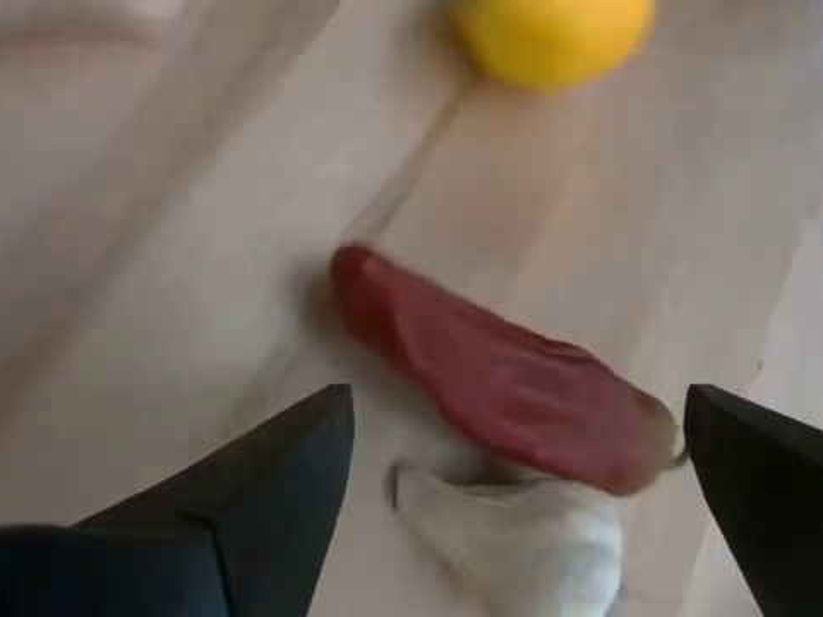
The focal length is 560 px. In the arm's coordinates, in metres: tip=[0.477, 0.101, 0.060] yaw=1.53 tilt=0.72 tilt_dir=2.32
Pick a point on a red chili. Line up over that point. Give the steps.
Red chili: pixel (498, 386)
Going straight down, the gripper lands at: (437, 399)
Error right in the picture ≈ 0.017 m
Error up in the picture ≈ 0.004 m
Picture right, in the arm's axes = (cos(yaw), sin(yaw)) = (cos(1.53), sin(1.53)) = (0.041, 0.999)
Picture up, in the arm's axes = (-sin(yaw), cos(yaw)) = (-0.999, 0.041)
Move = error right × picture right + error up × picture up = 0.017 × (0.041, 0.999) + 0.004 × (-0.999, 0.041) = (-0.003, 0.017) m
Target = tip + move = (0.477, 0.101) + (-0.003, 0.017) = (0.474, 0.118) m
Distance to move = √((-0.003)² + 0.017²) = 0.017 m
Already lined up (within 0.02 m)? 0.017 < 0.02, so yes
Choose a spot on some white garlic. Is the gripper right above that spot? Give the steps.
White garlic: pixel (513, 532)
Going straight down, the gripper lands at: (437, 399)
Error right in the picture ≈ 0.023 m
Error up in the picture ≈ -0.035 m
Picture right, in the arm's axes = (cos(yaw), sin(yaw)) = (cos(1.53), sin(1.53)) = (0.041, 0.999)
Picture up, in the arm's axes = (-sin(yaw), cos(yaw)) = (-0.999, 0.041)
Move = error right × picture right + error up × picture up = 0.023 × (0.041, 0.999) + (-0.035) × (-0.999, 0.041) = (0.036, 0.022) m
Target = tip + move = (0.477, 0.101) + (0.036, 0.022) = (0.513, 0.123) m
Distance to move = √(0.036² + 0.022²) = 0.042 m
Lined up (within 0.02 m)? 0.042 ≥ 0.02, so no
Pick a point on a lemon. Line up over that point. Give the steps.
Lemon: pixel (552, 26)
Going straight down, the gripper lands at: (437, 399)
Error right in the picture ≈ 0.027 m
Error up in the picture ≈ 0.101 m
Picture right, in the arm's axes = (cos(yaw), sin(yaw)) = (cos(1.53), sin(1.53)) = (0.041, 0.999)
Picture up, in the arm's axes = (-sin(yaw), cos(yaw)) = (-0.999, 0.041)
Move = error right × picture right + error up × picture up = 0.027 × (0.041, 0.999) + 0.101 × (-0.999, 0.041) = (-0.100, 0.031) m
Target = tip + move = (0.477, 0.101) + (-0.100, 0.031) = (0.377, 0.132) m
Distance to move = √((-0.100)² + 0.031²) = 0.105 m
Already lined up (within 0.02 m)? 0.105 ≥ 0.02, so no
